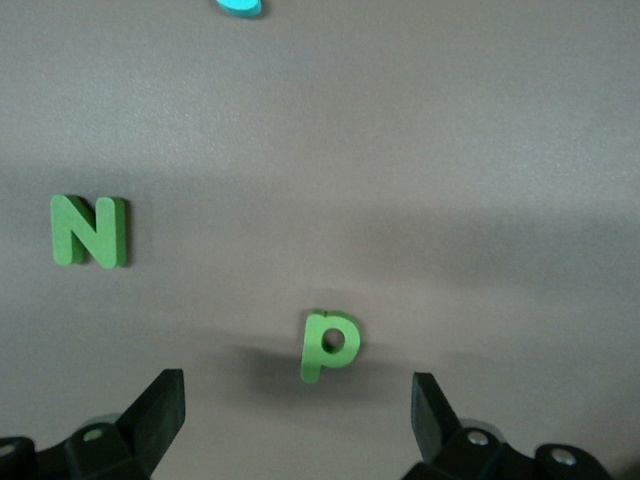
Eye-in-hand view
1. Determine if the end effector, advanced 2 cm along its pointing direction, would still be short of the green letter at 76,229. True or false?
False
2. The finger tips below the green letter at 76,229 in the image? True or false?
True.
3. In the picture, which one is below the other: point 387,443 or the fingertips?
Point 387,443 appears below the fingertips in the picture.
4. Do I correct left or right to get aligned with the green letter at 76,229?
The answer is left.
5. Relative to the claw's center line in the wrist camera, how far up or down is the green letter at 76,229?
It's 6.8 cm up.
